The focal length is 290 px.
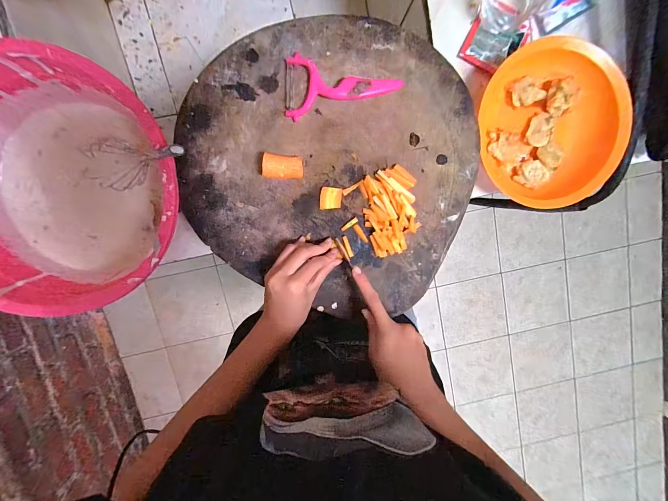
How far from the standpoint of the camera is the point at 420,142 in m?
0.362

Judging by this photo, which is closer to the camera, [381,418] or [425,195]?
[381,418]

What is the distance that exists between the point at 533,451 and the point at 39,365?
2032 millimetres

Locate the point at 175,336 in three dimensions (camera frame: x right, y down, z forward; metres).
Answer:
(-0.666, 0.363, 1.223)

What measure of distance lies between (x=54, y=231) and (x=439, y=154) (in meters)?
0.509

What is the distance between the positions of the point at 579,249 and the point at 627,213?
23.9 cm

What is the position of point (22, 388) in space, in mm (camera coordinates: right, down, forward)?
(-879, 389, 818)

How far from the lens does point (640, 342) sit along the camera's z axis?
1.408 m

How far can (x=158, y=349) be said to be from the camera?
4.009ft

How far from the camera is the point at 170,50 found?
63.3 cm

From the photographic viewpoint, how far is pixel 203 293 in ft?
3.943

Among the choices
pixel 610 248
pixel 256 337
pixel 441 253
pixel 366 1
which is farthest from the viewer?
pixel 610 248

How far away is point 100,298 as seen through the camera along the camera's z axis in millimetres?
324

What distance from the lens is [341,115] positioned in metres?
0.351

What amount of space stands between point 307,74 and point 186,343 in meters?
1.221

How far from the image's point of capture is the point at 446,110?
356 millimetres

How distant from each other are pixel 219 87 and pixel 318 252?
8.88 inches

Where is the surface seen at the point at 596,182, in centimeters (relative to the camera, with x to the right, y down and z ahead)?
(36.0, -9.3, 39.9)

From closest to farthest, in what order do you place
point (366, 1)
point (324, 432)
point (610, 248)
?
point (324, 432)
point (366, 1)
point (610, 248)

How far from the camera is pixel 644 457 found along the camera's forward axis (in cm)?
146.2

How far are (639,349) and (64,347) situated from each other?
2.424 m

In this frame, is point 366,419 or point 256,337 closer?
point 366,419

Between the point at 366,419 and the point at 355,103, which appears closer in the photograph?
the point at 366,419
